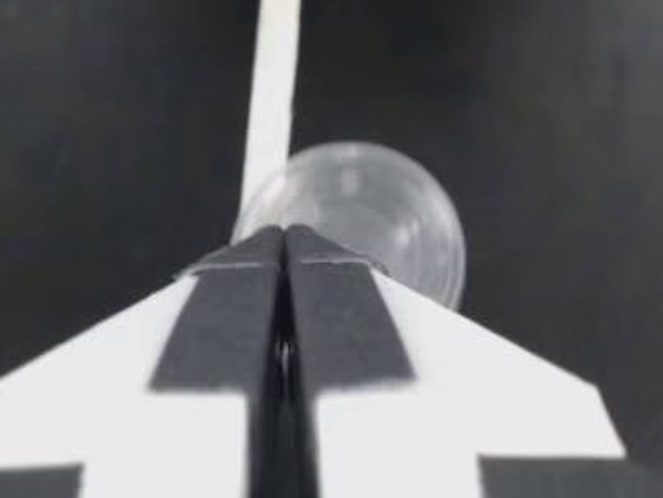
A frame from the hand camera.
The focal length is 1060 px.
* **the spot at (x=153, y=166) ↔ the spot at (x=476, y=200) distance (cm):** 7.2
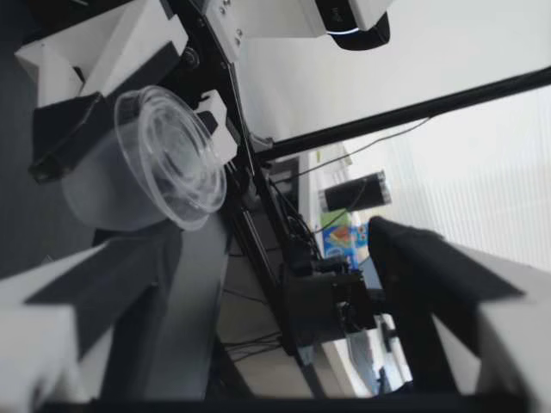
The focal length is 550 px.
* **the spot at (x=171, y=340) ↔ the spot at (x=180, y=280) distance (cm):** 6.0
